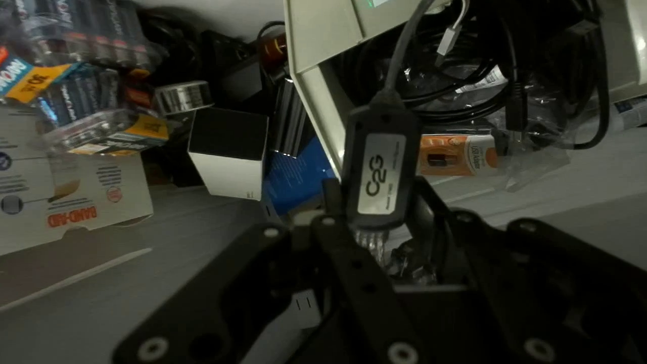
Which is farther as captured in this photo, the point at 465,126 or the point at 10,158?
the point at 465,126

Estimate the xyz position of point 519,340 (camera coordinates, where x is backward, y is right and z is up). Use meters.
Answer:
(-0.073, 0.038, -0.032)

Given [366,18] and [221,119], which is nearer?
[366,18]

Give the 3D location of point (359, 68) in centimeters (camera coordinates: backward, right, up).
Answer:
(-26.8, 2.3, 8.0)

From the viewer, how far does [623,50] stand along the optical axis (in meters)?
0.232

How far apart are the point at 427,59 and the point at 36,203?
296 mm

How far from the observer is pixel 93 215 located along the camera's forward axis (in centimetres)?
28.4

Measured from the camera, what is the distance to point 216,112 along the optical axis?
1.064ft

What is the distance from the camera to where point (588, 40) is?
23.2cm

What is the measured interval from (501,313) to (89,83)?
0.851 feet

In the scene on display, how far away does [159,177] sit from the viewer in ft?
1.256

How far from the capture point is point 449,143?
0.339m

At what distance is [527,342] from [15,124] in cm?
30.9

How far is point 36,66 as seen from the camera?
0.702ft

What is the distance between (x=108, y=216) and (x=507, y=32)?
32.4 cm

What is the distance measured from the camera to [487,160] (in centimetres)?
33.8

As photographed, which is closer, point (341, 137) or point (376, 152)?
point (376, 152)
